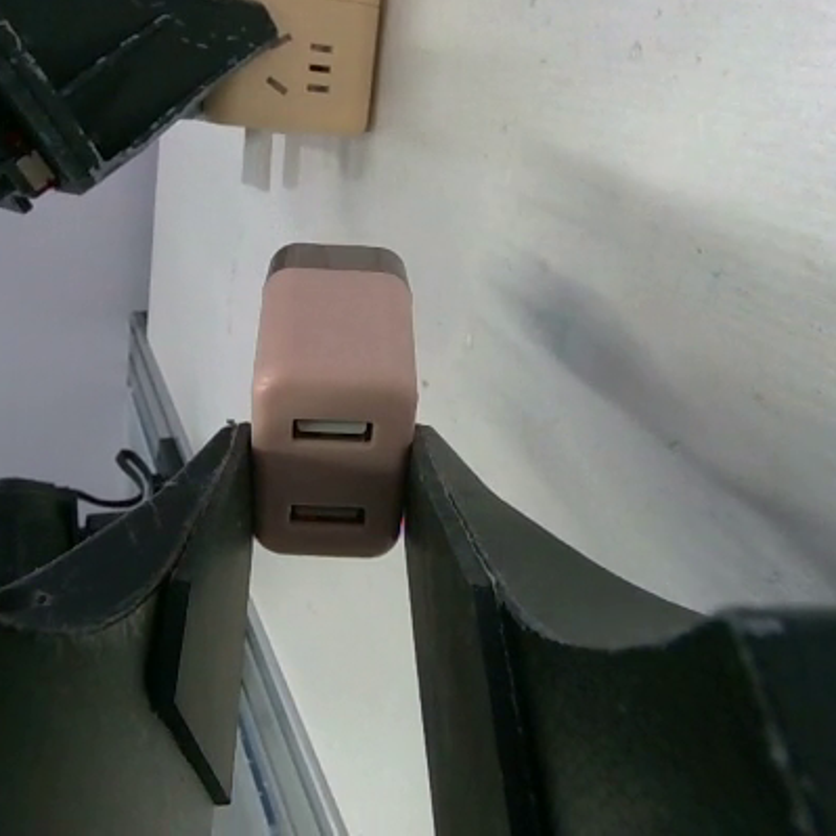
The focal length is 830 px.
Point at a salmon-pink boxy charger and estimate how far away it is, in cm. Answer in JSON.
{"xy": [336, 374], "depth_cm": 12.5}
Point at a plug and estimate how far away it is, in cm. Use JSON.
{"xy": [309, 86], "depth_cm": 27.3}
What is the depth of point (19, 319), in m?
0.725
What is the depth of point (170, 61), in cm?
23.5
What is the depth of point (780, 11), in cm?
13.6
